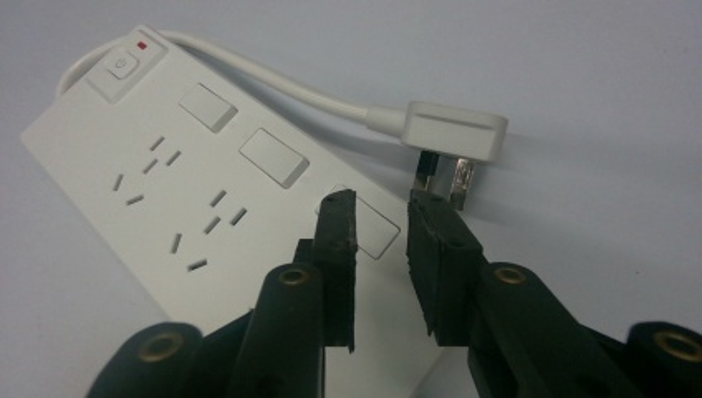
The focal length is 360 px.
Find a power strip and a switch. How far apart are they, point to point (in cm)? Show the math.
Power strip: pixel (196, 178), depth: about 14.8 cm
Switch: pixel (212, 111), depth: about 15.8 cm
Gap across the image: about 3.0 cm
Depth gap = 15.8 - 14.8 = 1.0 cm
Straight-line distance = sqrt(gap across the image^2 + depth gap^2) = sqrt(3.0^2 + 1.0^2) = 3.2 cm
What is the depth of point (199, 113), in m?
0.159
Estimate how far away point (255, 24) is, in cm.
20.8
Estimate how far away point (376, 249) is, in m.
0.122
